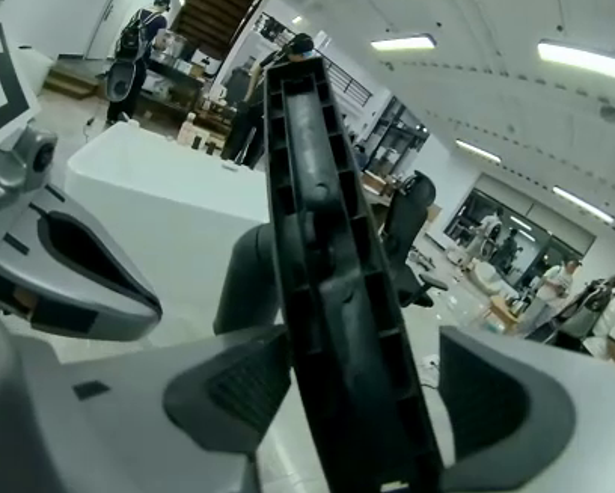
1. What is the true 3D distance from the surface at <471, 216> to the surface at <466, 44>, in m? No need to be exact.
3.99 m
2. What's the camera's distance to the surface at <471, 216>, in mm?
4481 mm
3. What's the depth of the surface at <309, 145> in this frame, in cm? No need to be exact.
12 cm
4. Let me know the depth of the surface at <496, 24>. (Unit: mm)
1019 mm
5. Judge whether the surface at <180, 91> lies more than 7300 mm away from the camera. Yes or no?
no
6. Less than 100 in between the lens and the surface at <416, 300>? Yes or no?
yes
